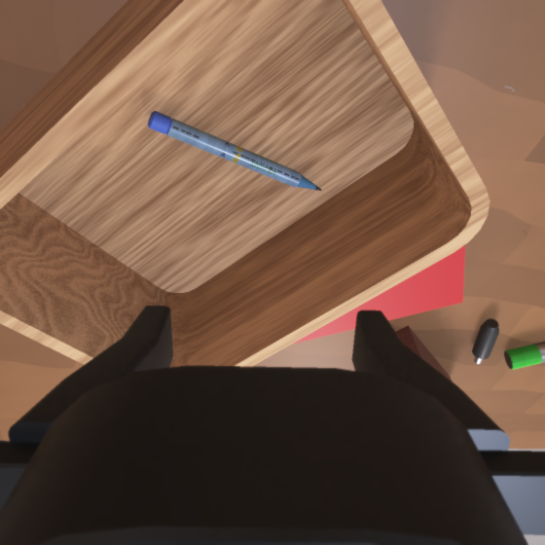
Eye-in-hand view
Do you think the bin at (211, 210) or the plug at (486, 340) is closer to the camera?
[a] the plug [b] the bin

b

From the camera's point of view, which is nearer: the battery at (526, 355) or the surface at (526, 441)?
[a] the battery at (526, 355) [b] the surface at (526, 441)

a

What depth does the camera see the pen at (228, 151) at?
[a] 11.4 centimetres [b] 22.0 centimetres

b

